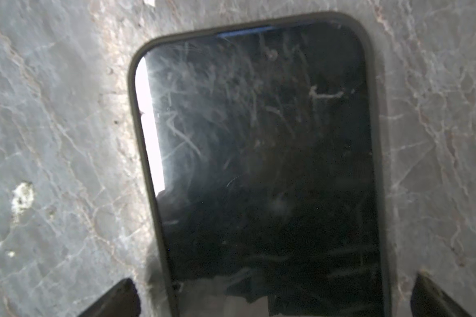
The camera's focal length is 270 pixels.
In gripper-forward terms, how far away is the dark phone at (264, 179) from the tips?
1.1 centimeters in the pointing direction.
